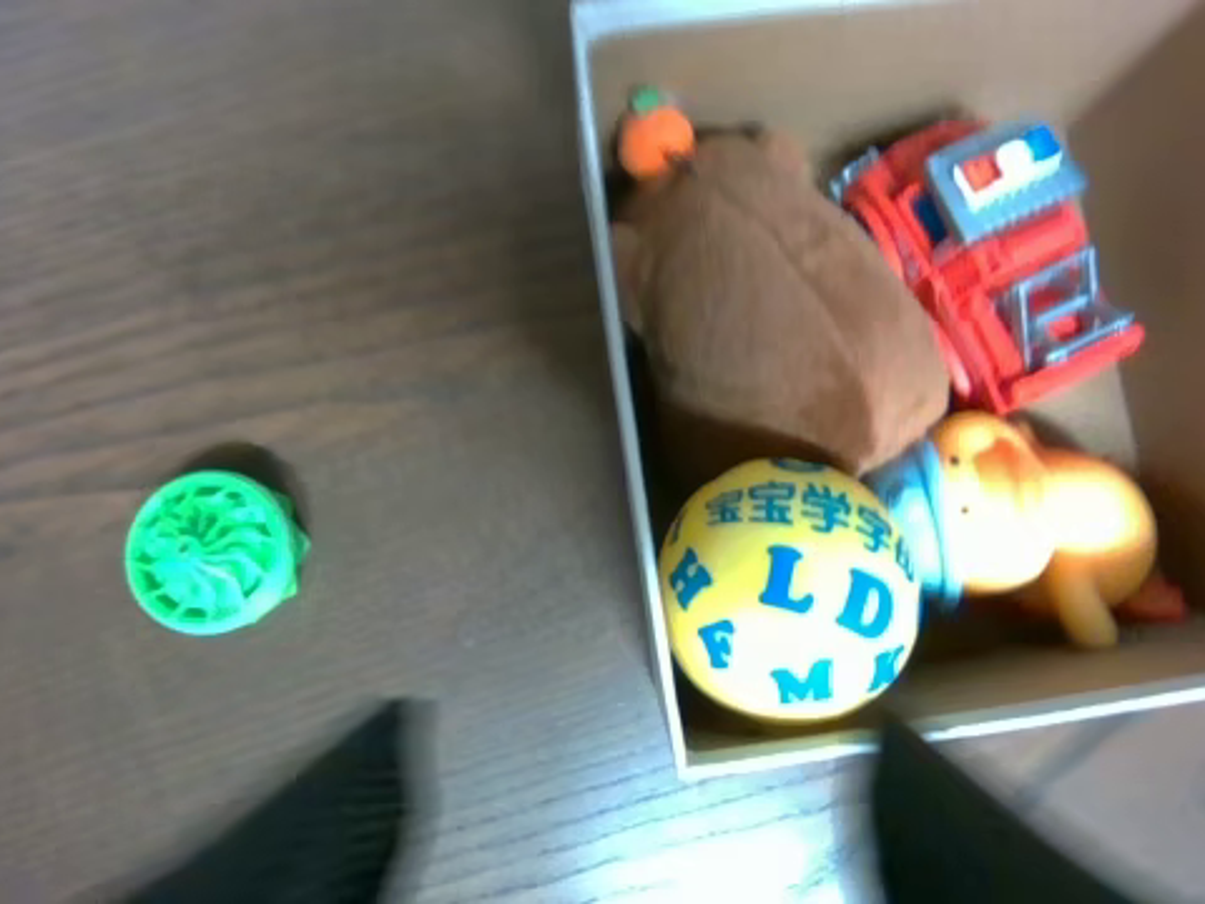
What would you say the width of the round green ribbed toy is? In centimetres, please.
=> 5.3 cm
Tell me how wide the yellow ball is. In centimetres, please.
=> 5.7 cm
Of the round green ribbed toy and the yellow ball, which has the smaller depth?
=> The yellow ball
